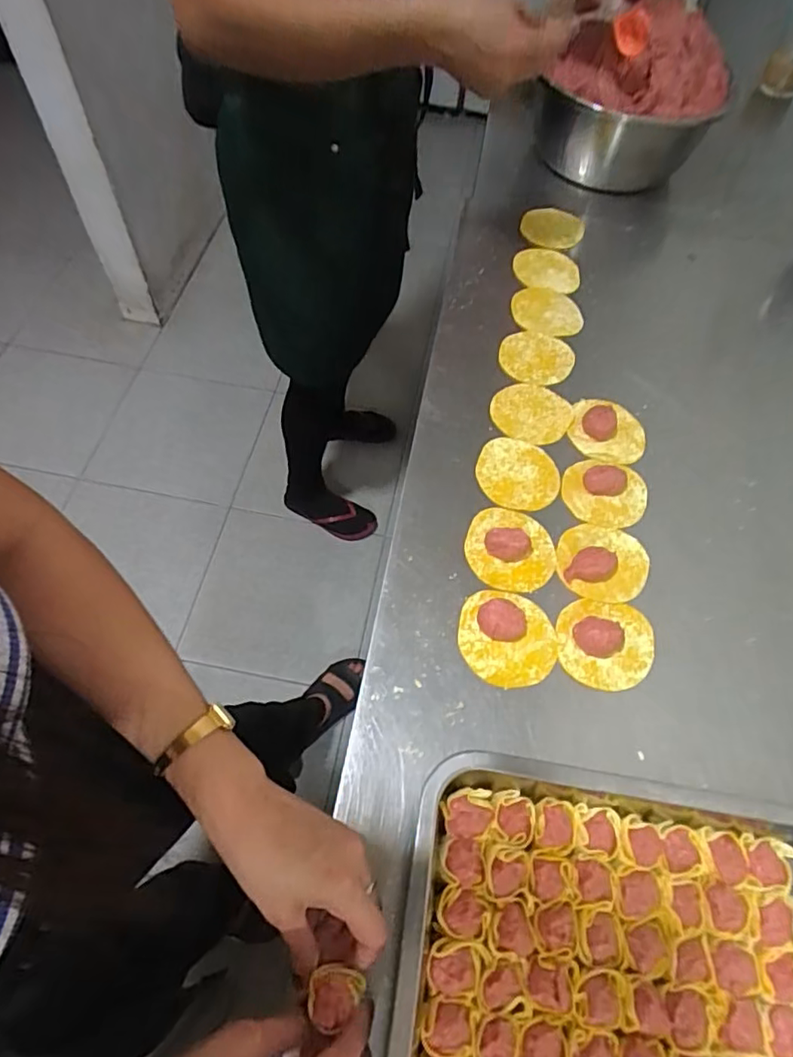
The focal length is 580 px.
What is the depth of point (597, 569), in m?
0.522
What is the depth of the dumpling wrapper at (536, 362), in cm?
66.8
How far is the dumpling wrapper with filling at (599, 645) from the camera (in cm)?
49.2
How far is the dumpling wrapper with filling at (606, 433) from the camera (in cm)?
61.6
